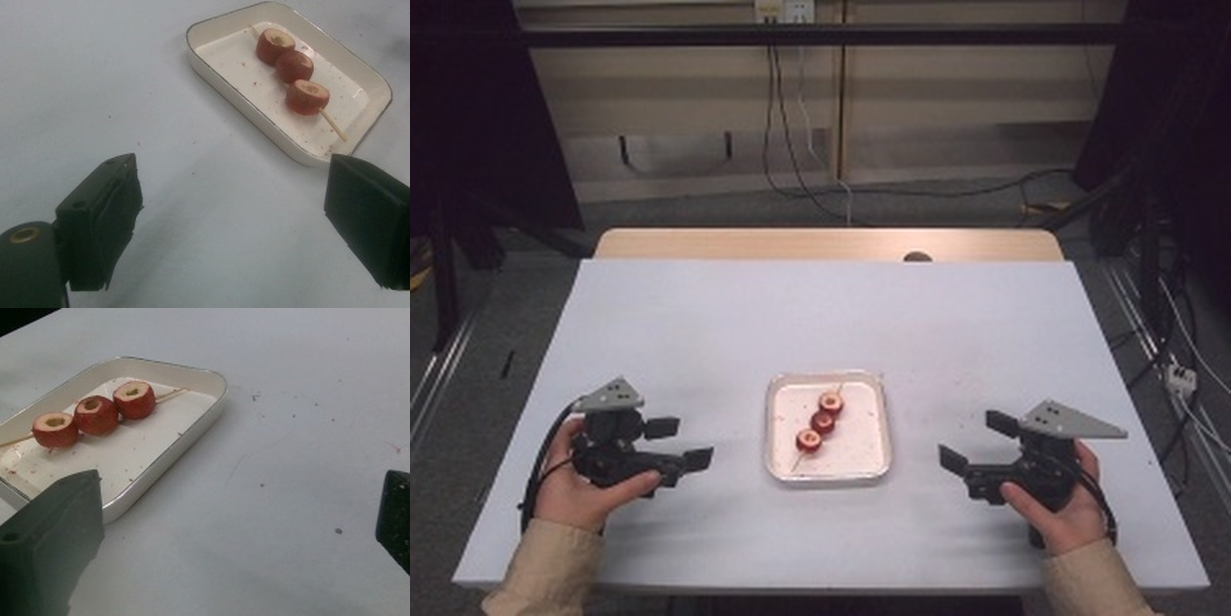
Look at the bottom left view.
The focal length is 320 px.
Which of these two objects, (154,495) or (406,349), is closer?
(154,495)

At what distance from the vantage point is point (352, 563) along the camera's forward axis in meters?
0.134

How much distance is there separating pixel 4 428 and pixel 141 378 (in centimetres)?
11.6

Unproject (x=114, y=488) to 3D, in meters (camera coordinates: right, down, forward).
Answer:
(-0.054, 0.016, 0.194)

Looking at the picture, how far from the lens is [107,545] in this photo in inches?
6.62

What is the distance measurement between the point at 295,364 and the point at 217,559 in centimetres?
18.1

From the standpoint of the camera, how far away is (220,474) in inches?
7.42

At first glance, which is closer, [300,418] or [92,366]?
[300,418]

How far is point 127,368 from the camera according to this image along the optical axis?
296mm

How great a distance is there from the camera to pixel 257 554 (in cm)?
14.6

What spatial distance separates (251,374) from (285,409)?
6.0 cm

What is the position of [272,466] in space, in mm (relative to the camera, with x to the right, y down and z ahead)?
(39, 3, 184)

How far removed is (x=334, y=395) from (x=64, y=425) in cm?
18.8

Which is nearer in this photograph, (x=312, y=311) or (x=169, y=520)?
(x=169, y=520)

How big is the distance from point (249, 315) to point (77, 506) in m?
0.339

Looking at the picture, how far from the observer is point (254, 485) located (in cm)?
17.7

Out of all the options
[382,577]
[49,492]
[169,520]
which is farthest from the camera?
[169,520]

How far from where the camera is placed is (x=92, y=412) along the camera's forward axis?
0.220m

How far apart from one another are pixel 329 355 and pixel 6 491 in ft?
0.859

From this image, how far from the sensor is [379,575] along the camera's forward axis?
128 mm

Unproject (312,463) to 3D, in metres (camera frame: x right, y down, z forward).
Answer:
(0.060, 0.001, 0.179)

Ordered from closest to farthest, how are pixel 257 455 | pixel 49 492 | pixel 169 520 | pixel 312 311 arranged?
pixel 49 492 < pixel 169 520 < pixel 257 455 < pixel 312 311

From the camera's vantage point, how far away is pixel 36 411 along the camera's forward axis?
265mm
